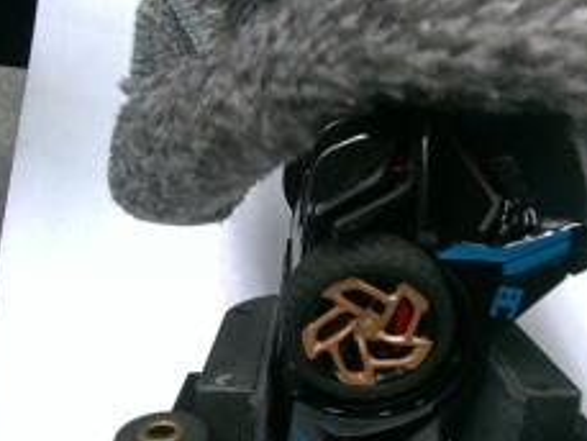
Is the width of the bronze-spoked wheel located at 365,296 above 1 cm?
yep
